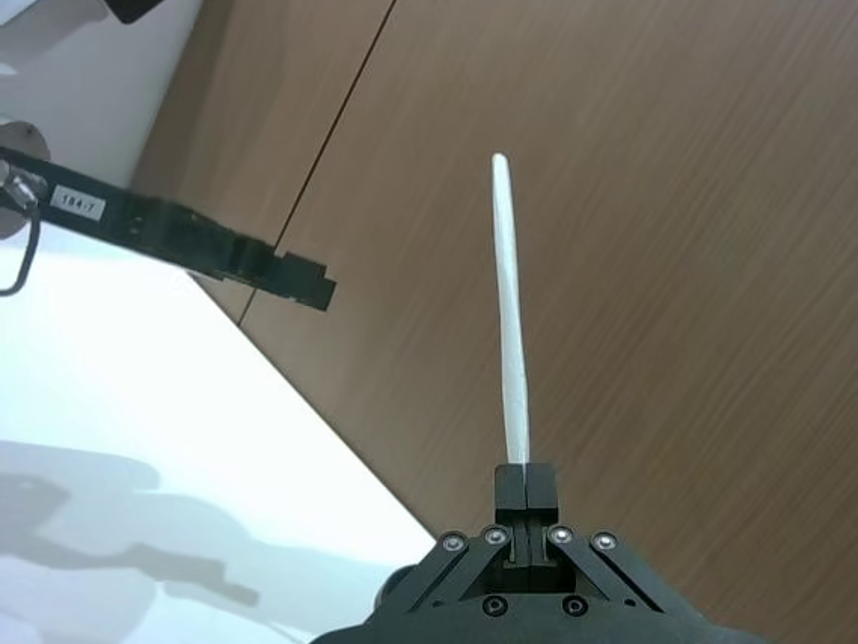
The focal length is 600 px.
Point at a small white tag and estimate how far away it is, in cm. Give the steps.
Pixel: (85, 202)
Endpoints: (52, 194), (103, 211)
Size in the image = √((103 − 52)² + (211 − 194)²) = 54 px
Real size ≈ 2.2 cm
Distance from the camera = focal length × real size ÷ size in the image = 600 × 2.2 ÷ 54 = 24.4 cm
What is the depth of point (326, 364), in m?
0.663
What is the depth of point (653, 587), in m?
0.128
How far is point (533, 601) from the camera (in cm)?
11.2
